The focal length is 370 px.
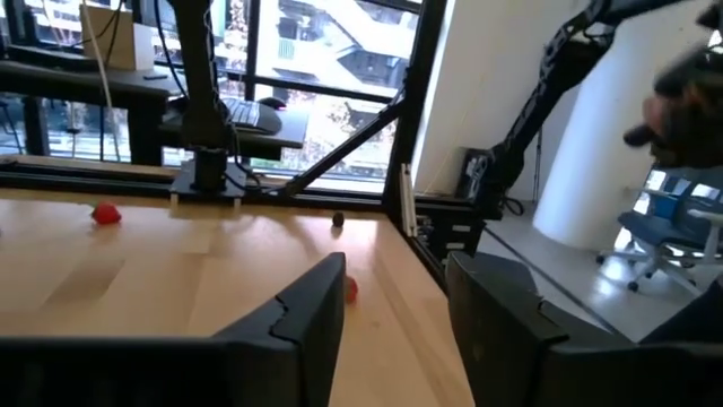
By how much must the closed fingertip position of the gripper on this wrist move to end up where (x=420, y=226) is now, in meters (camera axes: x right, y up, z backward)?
(0.111, -0.024, -0.686)

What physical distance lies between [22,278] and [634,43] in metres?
3.14

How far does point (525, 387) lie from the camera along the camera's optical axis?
0.206 ft

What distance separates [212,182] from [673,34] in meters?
2.97

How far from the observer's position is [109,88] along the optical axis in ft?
2.79

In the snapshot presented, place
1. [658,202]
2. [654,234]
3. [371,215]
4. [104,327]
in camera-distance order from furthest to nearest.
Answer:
[658,202] > [654,234] > [371,215] > [104,327]

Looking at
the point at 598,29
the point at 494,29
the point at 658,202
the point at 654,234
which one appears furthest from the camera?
the point at 494,29

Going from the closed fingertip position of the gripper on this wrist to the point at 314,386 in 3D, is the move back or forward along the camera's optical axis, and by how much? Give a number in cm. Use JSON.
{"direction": "back", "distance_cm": 4.5}

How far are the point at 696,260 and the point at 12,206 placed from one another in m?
3.10

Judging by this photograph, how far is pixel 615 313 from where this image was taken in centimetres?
191.8

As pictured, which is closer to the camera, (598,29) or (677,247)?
(598,29)

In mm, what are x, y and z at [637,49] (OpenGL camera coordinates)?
(1790, 1034, -2373)

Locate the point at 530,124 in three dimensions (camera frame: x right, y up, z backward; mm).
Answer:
(303, 150, -667)

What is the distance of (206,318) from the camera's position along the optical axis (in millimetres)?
399

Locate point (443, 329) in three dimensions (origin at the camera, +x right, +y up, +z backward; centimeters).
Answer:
(9.9, -15.5, -46.1)

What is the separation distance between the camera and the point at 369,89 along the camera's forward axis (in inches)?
117.76

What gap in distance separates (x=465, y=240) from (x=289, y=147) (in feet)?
1.57

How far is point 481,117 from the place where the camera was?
3062 mm

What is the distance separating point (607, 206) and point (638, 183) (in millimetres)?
265

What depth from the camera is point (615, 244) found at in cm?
274.9

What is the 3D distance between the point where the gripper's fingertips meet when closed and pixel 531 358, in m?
0.05

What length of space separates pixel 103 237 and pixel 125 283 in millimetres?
125

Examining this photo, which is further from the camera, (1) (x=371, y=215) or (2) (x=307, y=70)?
(2) (x=307, y=70)

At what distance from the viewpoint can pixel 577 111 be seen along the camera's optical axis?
2.67m

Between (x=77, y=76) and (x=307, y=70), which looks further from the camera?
(x=307, y=70)

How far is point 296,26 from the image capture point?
271.3cm

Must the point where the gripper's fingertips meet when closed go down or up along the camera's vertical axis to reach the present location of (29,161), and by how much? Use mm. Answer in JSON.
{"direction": "up", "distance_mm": 106}
